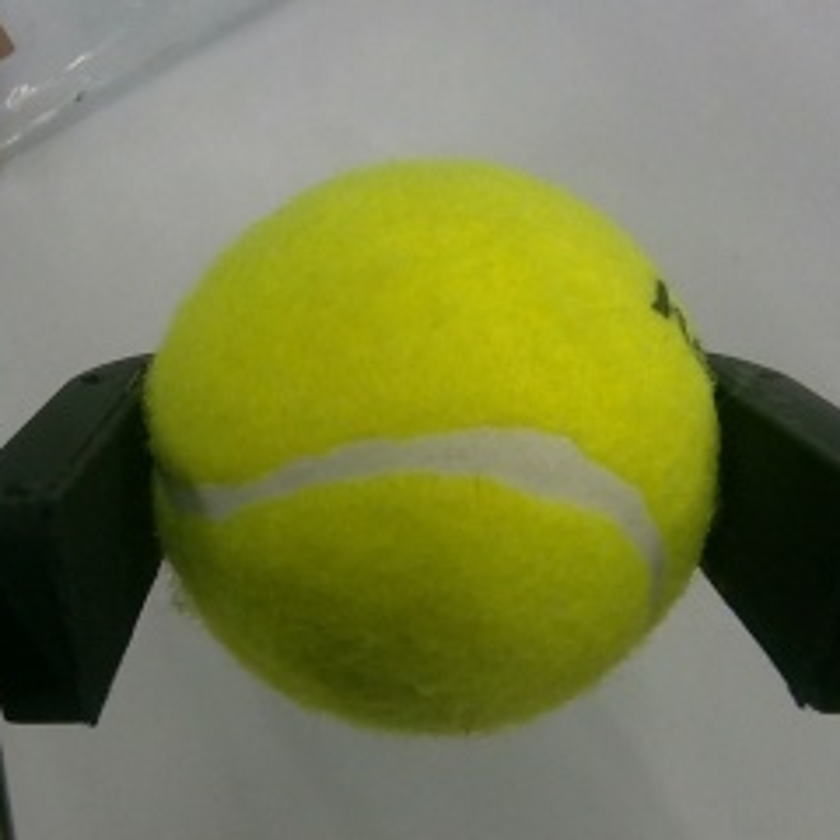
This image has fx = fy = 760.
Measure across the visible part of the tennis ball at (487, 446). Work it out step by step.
Actual size ≈ 6.1 cm
Edges: (155, 446), (715, 446)
Size in the image = 715 − 155 = 560 px
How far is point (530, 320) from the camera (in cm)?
7.1
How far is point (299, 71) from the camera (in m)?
0.186
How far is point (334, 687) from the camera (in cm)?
7.6
